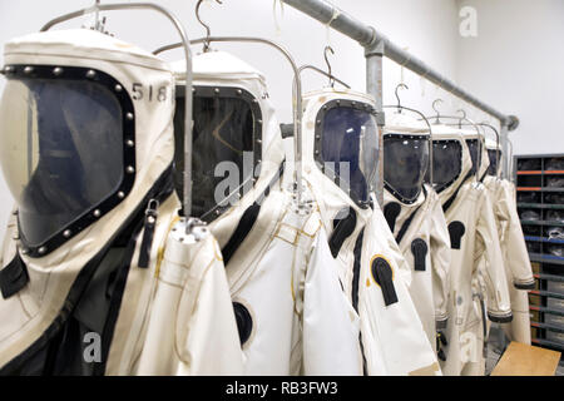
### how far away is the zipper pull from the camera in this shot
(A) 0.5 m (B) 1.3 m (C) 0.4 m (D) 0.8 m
(D)

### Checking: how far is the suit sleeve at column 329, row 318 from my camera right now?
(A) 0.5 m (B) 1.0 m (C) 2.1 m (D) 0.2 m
(B)

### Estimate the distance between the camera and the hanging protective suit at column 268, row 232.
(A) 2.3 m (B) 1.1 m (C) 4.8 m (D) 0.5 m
(B)

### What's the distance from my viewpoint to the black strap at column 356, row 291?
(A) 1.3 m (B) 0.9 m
(A)

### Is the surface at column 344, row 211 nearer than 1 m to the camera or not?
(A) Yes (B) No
(B)

